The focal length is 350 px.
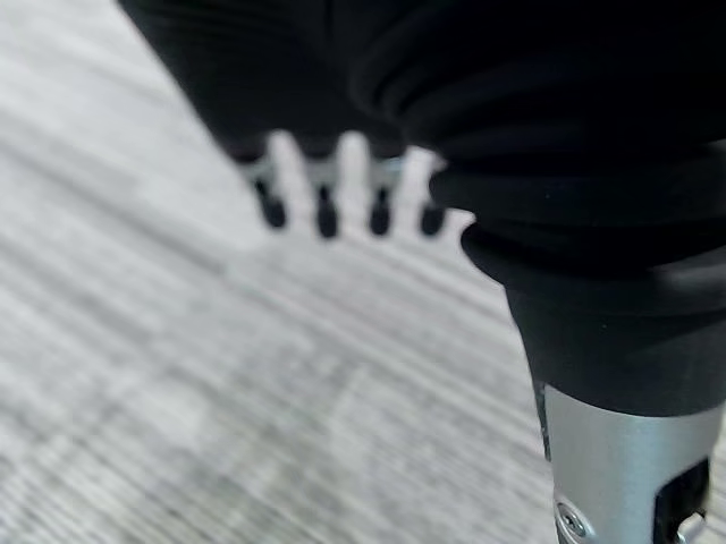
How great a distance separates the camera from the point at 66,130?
0.387m

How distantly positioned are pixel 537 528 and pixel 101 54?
746 mm

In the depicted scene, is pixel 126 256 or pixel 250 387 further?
pixel 126 256

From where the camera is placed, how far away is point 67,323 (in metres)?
0.248

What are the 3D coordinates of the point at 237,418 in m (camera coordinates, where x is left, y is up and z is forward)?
(0.086, -0.081, 0.229)

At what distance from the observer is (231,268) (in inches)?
12.16

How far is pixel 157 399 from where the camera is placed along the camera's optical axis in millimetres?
227

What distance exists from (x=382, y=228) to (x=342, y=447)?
0.464ft

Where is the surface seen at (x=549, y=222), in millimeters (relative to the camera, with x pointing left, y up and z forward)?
(-30, 12, 60)

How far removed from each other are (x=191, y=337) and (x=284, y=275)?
0.296 feet

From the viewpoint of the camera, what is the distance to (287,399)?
0.243 m

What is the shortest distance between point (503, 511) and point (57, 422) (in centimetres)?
27.3

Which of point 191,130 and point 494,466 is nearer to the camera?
point 494,466

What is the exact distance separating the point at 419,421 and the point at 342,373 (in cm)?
6.5

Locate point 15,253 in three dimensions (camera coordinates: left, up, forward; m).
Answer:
(0.278, 0.031, 0.277)

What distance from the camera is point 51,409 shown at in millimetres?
212

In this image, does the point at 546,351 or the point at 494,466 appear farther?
the point at 494,466

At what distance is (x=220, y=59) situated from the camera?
8.0 cm

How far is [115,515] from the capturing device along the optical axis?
0.609ft

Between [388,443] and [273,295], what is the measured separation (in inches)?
5.88

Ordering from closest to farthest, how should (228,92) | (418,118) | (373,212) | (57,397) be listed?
(418,118) < (228,92) < (373,212) < (57,397)

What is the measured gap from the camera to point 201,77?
0.085 meters

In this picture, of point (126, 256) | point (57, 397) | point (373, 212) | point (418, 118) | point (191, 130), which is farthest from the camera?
point (191, 130)
